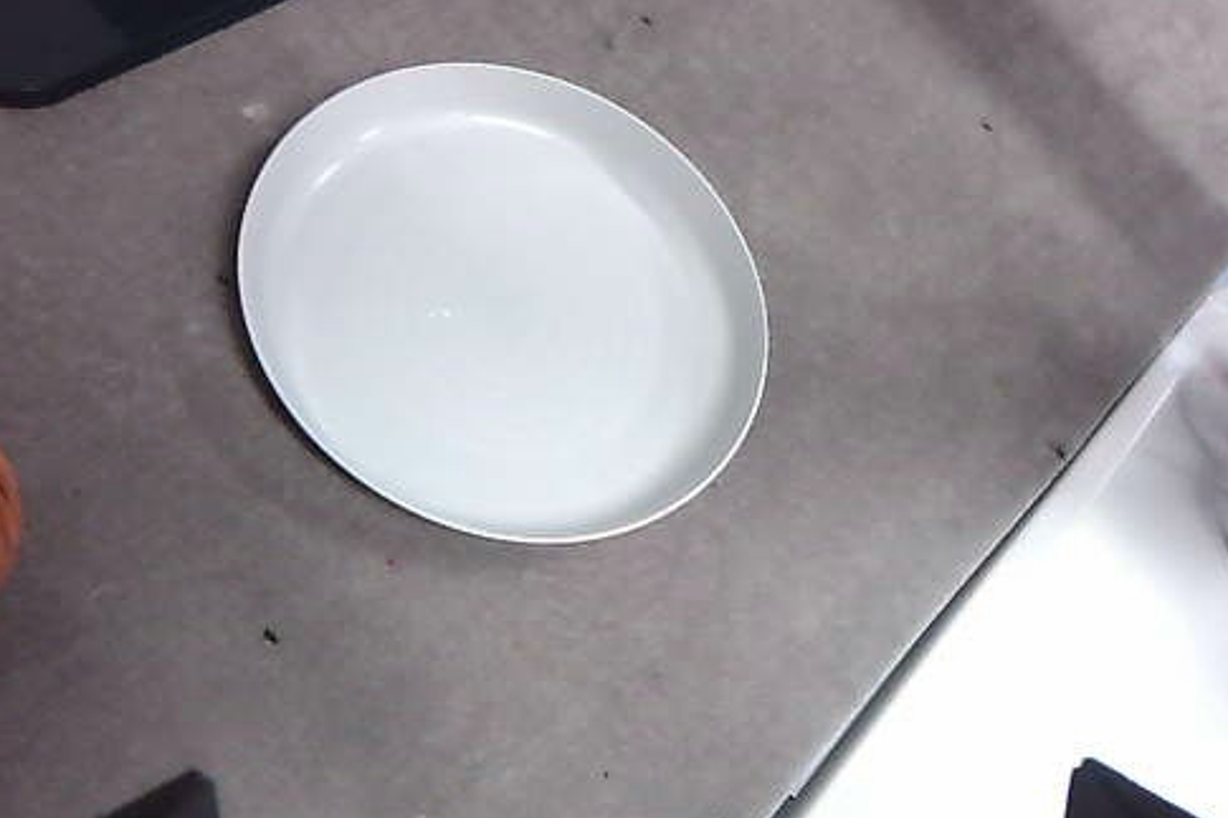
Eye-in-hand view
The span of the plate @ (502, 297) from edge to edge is 18.6 cm.
